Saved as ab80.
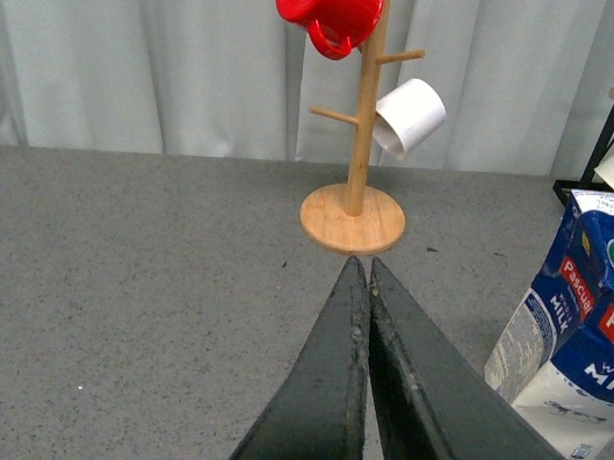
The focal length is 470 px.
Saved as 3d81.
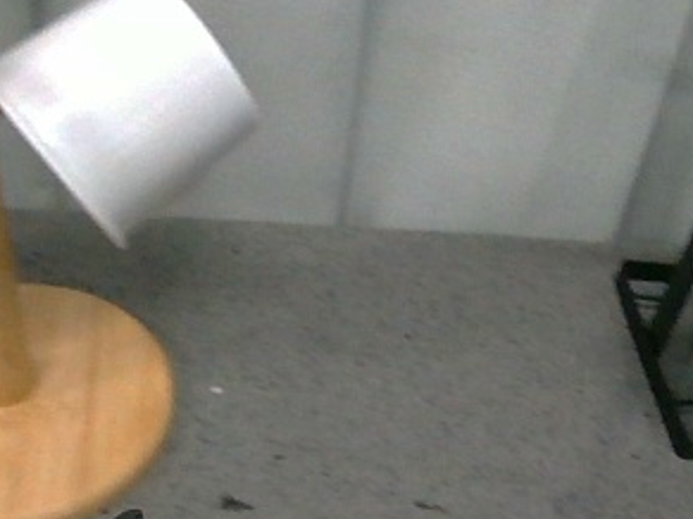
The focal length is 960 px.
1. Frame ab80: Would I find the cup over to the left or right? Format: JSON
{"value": "right"}
